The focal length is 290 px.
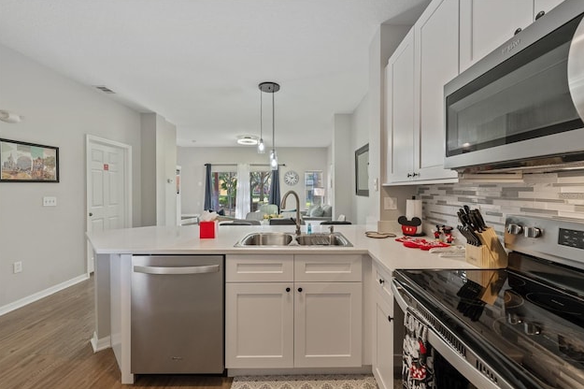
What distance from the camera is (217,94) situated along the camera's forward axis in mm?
4108

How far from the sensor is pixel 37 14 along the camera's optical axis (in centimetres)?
231

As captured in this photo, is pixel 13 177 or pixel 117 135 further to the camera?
pixel 117 135

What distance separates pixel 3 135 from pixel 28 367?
2.22 metres

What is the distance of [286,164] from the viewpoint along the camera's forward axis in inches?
354

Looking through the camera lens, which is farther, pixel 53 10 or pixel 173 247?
pixel 53 10

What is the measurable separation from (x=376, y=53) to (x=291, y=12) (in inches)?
31.4

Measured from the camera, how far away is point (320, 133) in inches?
269

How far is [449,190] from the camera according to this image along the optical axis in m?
1.91

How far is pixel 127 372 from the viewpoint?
1800 mm

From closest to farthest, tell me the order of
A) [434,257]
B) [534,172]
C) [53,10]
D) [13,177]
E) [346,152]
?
[534,172] < [434,257] < [53,10] < [13,177] < [346,152]

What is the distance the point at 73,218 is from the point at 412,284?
164 inches

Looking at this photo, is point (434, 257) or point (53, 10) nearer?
point (434, 257)

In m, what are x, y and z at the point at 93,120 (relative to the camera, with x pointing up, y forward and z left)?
(1.05, 4.08, 2.81)

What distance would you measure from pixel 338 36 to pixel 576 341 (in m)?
2.62

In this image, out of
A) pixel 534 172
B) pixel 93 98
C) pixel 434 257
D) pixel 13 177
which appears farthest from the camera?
pixel 93 98

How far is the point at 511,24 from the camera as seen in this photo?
1.02m

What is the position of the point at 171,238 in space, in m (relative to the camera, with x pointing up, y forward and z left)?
(-0.33, 2.15, 0.90)

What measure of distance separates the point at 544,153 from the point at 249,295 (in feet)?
5.14

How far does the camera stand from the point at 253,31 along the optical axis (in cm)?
249

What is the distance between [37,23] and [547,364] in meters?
3.71

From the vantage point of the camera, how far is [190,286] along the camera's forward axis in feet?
5.79

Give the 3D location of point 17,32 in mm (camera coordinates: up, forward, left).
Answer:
(1453, 2581, 2463)
